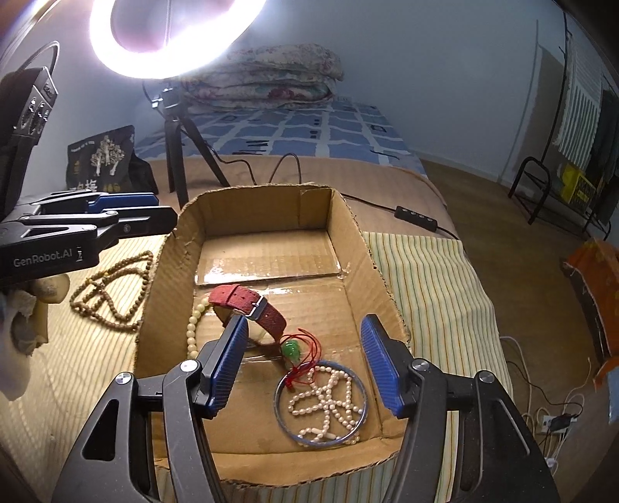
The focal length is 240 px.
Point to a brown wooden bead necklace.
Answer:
(112, 290)

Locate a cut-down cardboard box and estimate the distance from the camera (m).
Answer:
(348,240), 0.228 m

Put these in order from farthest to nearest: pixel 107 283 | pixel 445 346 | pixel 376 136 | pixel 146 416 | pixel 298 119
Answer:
pixel 298 119, pixel 376 136, pixel 107 283, pixel 445 346, pixel 146 416

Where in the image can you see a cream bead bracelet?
(192, 329)

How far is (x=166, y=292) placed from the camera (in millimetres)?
175

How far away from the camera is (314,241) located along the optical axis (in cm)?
27.9

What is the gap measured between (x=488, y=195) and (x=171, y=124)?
5.514 feet

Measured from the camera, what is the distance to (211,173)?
16.63 inches

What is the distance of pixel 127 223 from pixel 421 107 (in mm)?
1652

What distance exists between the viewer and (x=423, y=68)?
3.181ft

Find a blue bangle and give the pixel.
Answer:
(284,422)

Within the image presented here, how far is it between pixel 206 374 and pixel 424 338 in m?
0.20

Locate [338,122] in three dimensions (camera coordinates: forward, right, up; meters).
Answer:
(0.781, 0.125, 0.504)

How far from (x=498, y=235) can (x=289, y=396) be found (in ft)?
4.07

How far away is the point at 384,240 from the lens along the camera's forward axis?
0.950 feet

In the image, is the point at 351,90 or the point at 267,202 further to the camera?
the point at 351,90

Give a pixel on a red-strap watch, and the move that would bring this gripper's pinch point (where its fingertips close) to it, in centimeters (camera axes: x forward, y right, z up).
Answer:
(252, 306), offset (2.8, -3.7, 0.3)

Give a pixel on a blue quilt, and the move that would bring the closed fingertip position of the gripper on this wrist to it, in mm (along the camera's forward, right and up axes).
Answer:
(302, 132), offset (530, -8, 420)

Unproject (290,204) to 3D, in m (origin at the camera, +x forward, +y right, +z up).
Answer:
(0.273, -0.017, 0.062)

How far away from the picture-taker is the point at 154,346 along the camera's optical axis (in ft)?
0.46

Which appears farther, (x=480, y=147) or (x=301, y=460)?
(x=480, y=147)

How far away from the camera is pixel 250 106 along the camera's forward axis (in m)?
0.90

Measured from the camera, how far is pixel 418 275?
249 millimetres
